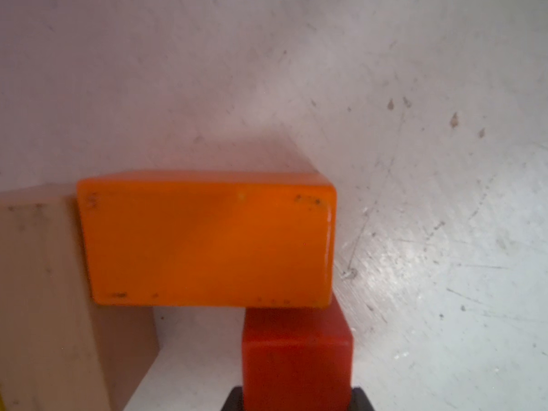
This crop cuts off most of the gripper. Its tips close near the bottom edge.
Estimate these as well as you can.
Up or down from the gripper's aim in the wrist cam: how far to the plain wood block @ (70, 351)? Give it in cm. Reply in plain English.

In the gripper's frame, the plain wood block @ (70, 351)'s up/down displacement from the approach line is 2.6 cm up.

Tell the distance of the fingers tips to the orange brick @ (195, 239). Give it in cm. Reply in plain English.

Distance from the fingertips to the orange brick @ (195, 239): 5.9 cm.

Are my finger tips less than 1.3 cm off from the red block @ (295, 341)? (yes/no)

No

